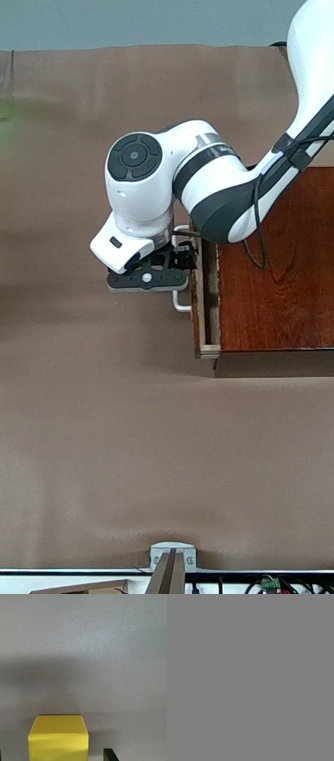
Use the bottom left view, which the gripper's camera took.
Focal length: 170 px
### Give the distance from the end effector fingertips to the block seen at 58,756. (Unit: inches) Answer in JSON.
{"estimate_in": 0.8}

